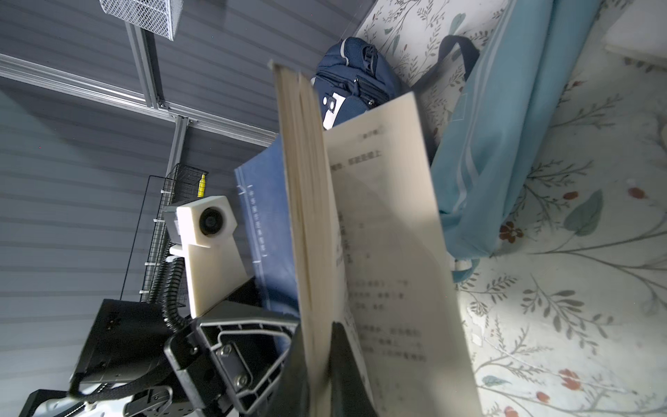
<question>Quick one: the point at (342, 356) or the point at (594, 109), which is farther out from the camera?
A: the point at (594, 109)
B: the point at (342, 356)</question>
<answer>A</answer>
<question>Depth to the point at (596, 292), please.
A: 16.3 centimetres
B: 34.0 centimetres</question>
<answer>A</answer>
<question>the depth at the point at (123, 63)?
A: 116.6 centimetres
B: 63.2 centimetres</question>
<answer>B</answer>
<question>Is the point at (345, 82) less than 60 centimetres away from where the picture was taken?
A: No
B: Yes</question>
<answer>B</answer>
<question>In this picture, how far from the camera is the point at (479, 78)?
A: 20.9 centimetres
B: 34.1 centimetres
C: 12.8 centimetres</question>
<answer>A</answer>
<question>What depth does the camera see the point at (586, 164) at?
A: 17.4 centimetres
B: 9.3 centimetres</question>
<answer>A</answer>
